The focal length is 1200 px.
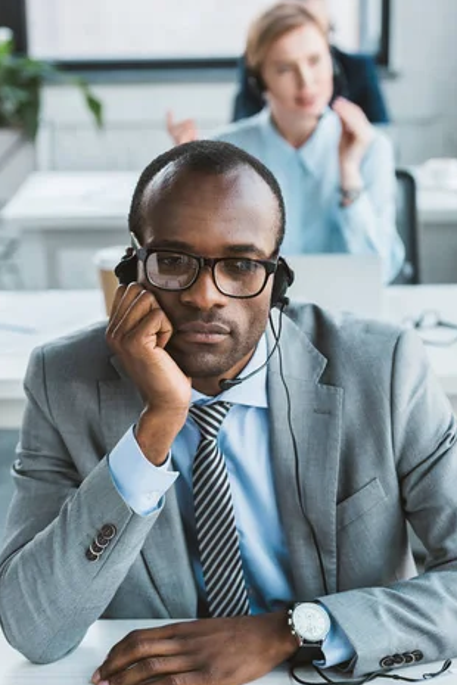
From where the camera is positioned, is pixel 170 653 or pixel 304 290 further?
pixel 304 290

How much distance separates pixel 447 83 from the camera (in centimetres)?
530

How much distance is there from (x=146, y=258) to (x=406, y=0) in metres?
4.25

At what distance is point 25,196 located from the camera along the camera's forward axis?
13.3 ft

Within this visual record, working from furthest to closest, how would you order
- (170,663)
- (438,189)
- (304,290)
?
(438,189), (304,290), (170,663)

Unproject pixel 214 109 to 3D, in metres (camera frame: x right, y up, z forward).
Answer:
(-0.06, 1.03, 5.34)

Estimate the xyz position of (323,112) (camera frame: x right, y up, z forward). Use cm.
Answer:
(26, 62, 324)

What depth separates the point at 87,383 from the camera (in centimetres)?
139

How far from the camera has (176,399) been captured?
1260mm

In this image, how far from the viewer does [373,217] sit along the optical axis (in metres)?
3.03

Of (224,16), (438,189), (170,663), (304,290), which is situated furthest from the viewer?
(224,16)

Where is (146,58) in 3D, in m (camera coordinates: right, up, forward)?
(-0.37, 1.29, 5.49)

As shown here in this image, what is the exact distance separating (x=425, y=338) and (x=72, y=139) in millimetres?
3420

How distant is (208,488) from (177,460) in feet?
0.16

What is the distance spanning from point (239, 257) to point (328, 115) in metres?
2.05

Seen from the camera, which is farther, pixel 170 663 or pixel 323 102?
pixel 323 102

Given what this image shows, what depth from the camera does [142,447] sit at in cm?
125

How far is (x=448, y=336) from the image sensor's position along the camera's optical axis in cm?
231

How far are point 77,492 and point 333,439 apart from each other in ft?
1.02

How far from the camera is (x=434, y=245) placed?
411cm

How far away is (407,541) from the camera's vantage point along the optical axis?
4.65 ft

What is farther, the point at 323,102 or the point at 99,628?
the point at 323,102

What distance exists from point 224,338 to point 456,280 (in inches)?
143
